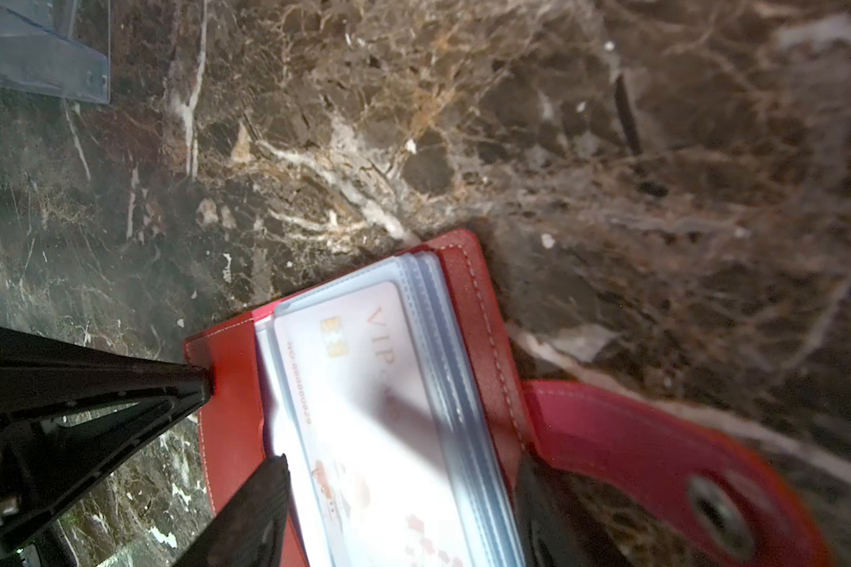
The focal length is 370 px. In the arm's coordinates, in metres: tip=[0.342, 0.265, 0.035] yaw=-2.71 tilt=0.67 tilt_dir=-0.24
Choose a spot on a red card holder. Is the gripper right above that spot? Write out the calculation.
Red card holder: pixel (597, 434)
Where the gripper would land: (419, 453)
Gap right in the picture: about 0.043 m
Gap up in the picture: about 0.013 m
Picture right, in the arm's axes = (cos(yaw), sin(yaw)) = (cos(-2.71), sin(-2.71)) = (-0.908, -0.418)
Picture up, in the arm's axes = (-sin(yaw), cos(yaw)) = (0.418, -0.908)
Move = gap right * picture right + gap up * picture up = 0.043 * (-0.908, -0.418) + 0.013 * (0.418, -0.908) = (-0.034, -0.030) m
Goal = tip + move = (0.342, 0.265) + (-0.034, -0.030) = (0.308, 0.235) m
Distance to move = sqrt((-0.034)^2 + (-0.030)^2) = 0.045 m
Lined up (within 0.02 m)? 0.045 >= 0.02, so no
